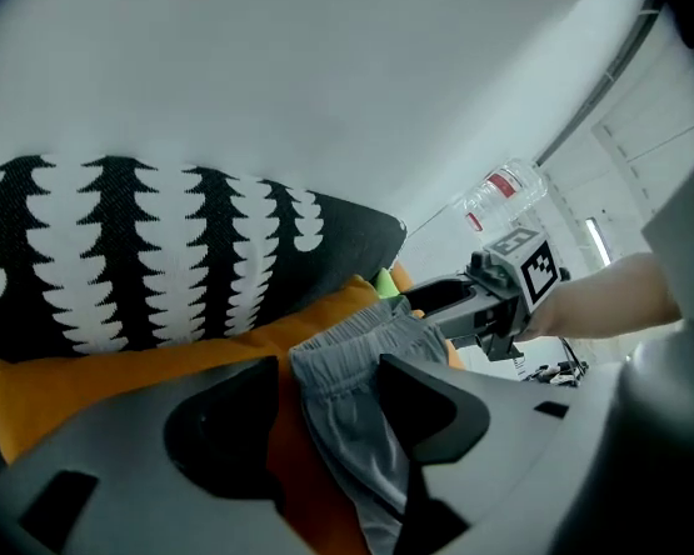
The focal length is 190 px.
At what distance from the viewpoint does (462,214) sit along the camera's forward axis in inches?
32.67

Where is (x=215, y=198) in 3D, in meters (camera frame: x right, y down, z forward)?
(-0.092, -0.056, 0.108)

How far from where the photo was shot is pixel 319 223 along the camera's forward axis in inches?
8.28

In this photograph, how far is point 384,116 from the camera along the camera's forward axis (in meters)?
0.174

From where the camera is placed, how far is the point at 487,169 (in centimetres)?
66.7

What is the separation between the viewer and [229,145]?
0.111 meters

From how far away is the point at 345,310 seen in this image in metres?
0.197

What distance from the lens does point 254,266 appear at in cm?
15.6

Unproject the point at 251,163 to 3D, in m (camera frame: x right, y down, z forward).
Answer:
(-0.084, -0.103, 0.139)

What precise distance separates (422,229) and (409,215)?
1.127 ft

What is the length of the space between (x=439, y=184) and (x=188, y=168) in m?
0.604

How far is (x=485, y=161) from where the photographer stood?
564 millimetres

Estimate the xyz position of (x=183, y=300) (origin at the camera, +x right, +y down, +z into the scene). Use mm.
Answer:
(-124, 20, 114)

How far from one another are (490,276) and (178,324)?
1.074 ft

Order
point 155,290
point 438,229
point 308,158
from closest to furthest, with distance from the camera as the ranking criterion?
point 155,290
point 308,158
point 438,229

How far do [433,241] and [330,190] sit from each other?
2.608 ft

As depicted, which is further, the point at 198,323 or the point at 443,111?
the point at 443,111

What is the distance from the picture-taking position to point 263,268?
0.545 ft

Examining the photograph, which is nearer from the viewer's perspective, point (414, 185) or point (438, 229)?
point (414, 185)

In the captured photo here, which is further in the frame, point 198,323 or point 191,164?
point 198,323

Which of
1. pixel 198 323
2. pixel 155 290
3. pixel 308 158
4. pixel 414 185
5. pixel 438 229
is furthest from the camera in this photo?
pixel 438 229

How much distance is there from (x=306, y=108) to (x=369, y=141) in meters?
0.105

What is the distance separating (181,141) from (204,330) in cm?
16.3
